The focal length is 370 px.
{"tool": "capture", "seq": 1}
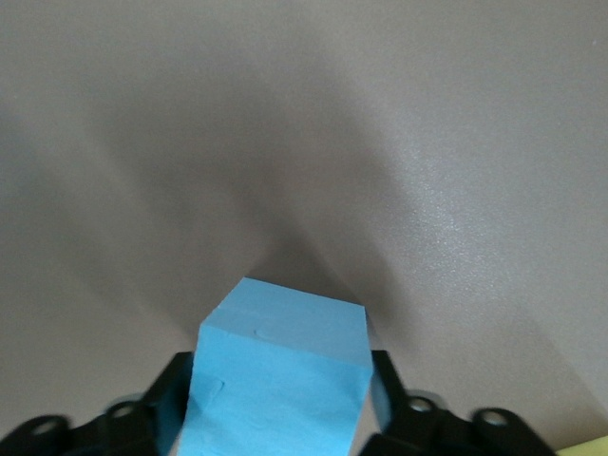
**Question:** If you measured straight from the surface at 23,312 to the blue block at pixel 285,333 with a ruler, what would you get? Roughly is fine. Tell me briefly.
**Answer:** Roughly 16 cm in a straight line.

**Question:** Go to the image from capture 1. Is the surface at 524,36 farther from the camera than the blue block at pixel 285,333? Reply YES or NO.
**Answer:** YES

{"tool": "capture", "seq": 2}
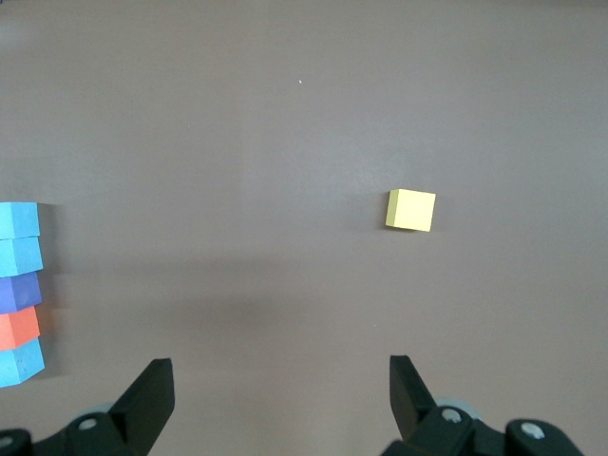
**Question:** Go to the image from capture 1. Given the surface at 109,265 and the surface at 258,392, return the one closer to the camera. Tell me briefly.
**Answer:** Should be the surface at 258,392.

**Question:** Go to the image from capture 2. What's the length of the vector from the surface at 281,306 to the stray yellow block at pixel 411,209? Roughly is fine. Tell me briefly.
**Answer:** Just about 28 cm.

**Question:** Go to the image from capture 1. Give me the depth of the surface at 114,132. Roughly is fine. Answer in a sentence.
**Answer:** It's roughly 17 cm from the lens.

